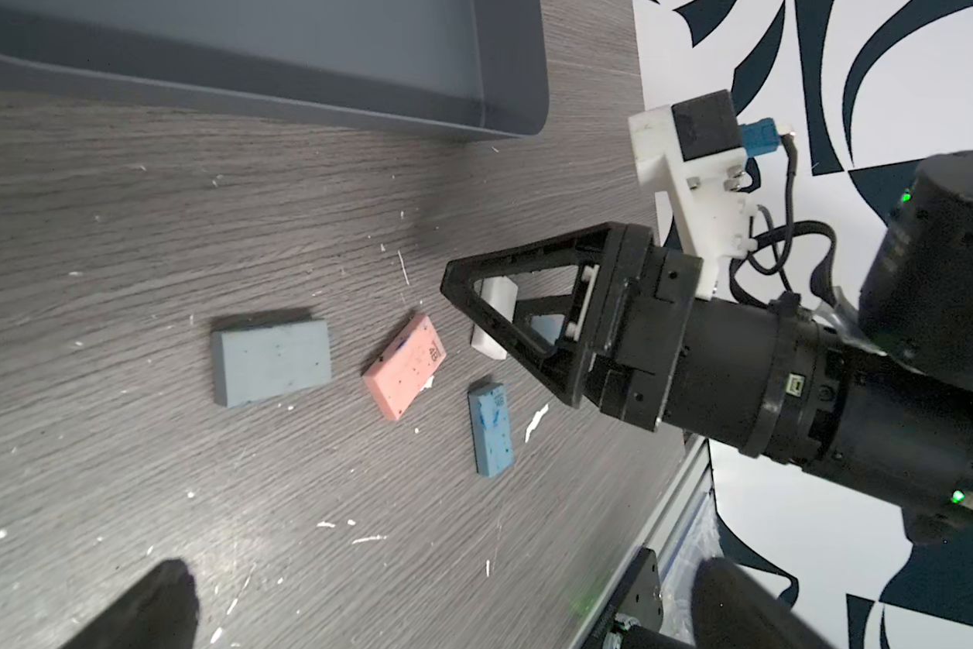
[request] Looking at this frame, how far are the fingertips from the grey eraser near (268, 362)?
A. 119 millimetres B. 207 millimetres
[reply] A
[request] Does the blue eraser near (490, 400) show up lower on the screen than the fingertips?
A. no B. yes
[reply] A
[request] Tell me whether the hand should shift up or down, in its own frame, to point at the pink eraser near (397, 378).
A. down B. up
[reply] A
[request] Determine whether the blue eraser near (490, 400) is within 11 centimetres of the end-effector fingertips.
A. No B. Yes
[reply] A
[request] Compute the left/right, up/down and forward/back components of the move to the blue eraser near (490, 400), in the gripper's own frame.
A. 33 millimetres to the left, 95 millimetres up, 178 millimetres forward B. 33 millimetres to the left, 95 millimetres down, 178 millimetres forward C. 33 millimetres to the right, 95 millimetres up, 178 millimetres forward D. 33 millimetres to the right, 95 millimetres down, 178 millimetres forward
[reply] D
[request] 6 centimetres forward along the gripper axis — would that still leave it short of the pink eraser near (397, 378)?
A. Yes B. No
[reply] A
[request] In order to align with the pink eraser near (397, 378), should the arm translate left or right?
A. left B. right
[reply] A
